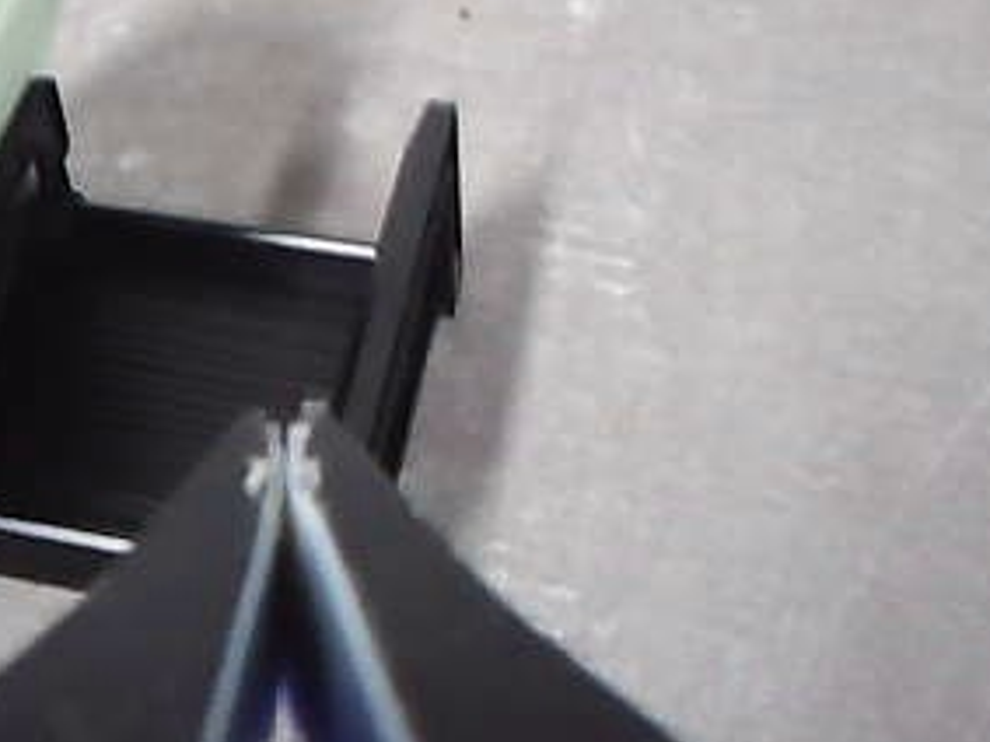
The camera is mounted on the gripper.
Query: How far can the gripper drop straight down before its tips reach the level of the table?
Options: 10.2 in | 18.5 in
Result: 10.2 in
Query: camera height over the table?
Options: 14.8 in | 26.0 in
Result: 14.8 in
